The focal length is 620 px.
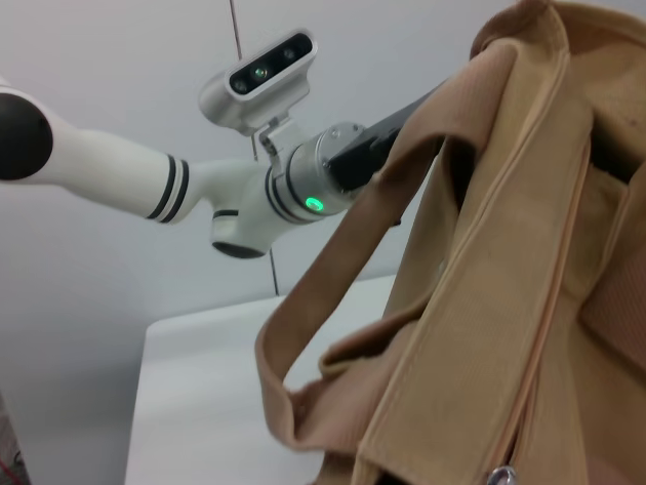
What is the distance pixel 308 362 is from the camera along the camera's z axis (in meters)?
0.75

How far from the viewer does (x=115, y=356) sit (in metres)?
0.90

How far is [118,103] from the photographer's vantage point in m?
0.80

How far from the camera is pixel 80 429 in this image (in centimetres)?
92.3

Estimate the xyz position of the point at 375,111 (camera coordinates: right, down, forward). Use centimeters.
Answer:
(7.5, -18.5, 87.7)

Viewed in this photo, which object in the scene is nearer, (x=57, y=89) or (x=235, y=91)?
(x=235, y=91)

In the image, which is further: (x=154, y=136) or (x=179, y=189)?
(x=154, y=136)

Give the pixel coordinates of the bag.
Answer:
[487,305]

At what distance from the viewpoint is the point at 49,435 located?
0.92m

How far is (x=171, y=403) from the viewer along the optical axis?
0.71m

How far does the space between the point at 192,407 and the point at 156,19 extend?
472mm

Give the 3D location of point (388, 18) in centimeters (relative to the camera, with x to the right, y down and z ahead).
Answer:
(8.7, -30.0, 83.7)

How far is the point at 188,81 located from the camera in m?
0.81

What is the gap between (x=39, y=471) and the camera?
93.3 cm

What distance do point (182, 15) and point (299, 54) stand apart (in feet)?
1.49

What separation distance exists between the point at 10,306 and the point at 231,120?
58.5cm

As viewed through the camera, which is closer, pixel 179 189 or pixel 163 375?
pixel 179 189

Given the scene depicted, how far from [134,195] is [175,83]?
0.36 metres
